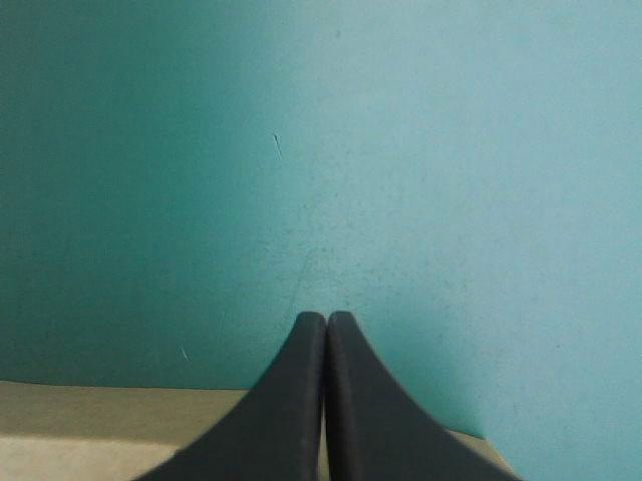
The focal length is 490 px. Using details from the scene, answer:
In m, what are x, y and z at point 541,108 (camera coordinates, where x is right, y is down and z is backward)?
(0.145, -0.071, -0.327)

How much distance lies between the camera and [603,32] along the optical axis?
33.3 cm

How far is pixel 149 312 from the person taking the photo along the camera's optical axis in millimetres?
334

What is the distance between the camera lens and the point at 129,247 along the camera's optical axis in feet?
1.141

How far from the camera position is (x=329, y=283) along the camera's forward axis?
32.2 cm

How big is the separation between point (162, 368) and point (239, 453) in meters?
0.285

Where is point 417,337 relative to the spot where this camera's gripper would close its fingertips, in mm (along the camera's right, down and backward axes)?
(59, 42, -183)

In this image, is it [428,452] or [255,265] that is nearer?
[428,452]

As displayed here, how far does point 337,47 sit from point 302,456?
0.338 metres

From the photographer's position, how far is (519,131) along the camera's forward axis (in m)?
0.326

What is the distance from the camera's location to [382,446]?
0.220 ft

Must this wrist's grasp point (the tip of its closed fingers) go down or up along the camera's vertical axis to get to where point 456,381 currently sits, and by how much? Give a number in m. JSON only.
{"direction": "down", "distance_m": 0.066}

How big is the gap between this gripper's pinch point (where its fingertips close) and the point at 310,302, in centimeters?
20.0

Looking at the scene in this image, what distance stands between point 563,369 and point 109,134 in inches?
13.54

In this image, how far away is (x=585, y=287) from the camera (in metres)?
0.296

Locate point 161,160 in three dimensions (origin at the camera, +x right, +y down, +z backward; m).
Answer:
(-0.116, -0.041, -0.362)

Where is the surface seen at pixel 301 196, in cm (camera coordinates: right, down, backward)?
(-1.3, -1.4, -33.9)

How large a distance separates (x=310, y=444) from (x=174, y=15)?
0.388 m

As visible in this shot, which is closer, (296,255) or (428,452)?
(428,452)

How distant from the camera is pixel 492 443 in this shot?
286mm

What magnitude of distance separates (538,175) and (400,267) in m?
0.105

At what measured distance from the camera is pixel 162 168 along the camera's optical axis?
0.360m

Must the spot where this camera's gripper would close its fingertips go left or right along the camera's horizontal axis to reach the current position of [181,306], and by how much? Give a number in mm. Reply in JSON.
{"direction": "left", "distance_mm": 94}

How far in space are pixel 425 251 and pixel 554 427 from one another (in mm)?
122
